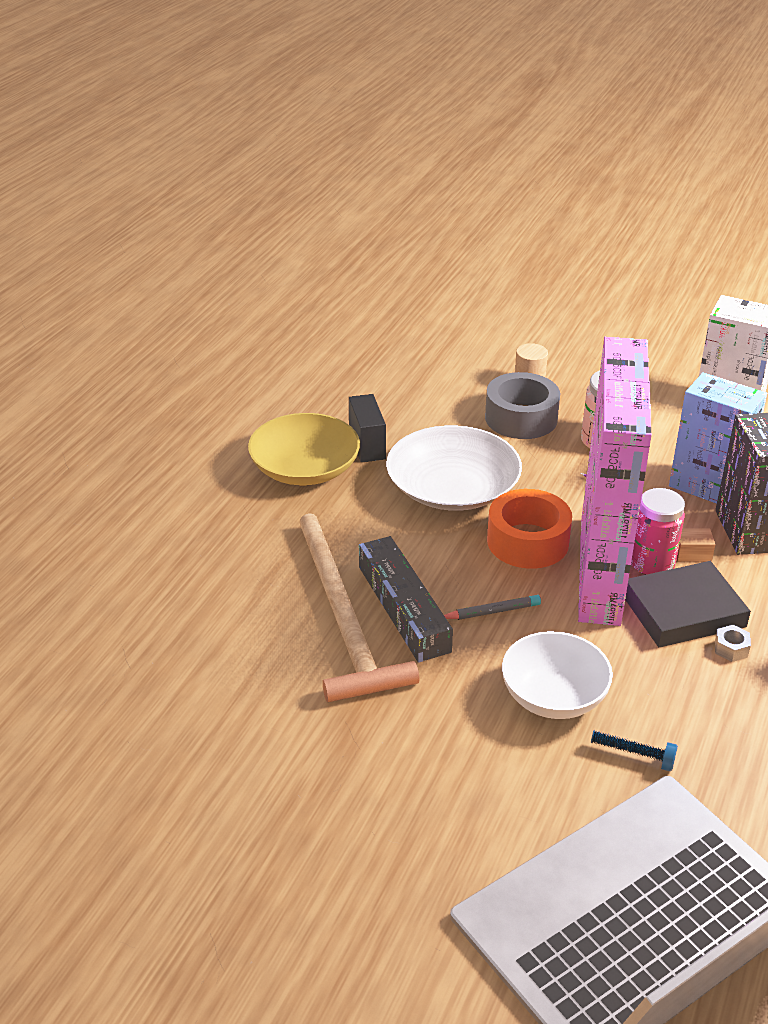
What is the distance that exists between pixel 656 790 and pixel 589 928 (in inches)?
7.61

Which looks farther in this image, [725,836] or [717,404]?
[717,404]

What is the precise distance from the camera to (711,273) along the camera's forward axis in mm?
2313

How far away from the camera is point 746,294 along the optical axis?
225.2 centimetres

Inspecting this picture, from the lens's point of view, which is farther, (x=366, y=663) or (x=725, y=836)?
(x=366, y=663)

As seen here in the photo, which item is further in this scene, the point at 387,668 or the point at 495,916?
the point at 387,668

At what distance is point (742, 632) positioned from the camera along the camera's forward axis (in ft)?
5.077

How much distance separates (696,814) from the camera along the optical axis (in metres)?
1.343

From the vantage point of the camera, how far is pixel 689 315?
7.195 ft

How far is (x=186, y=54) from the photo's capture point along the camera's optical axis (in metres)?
3.223

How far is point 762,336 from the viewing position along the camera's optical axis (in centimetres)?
184.1

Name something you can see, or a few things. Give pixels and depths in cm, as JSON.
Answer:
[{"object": "bowl", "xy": [304, 448], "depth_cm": 187.4}]

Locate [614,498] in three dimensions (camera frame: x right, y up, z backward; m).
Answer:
(0.264, 0.015, -1.466)

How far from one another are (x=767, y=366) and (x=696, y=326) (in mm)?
301

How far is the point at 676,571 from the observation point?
5.325ft

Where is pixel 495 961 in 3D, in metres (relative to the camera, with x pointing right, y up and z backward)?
(0.105, -0.424, -1.207)

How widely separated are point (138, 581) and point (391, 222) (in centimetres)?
110.1

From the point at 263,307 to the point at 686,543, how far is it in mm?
903
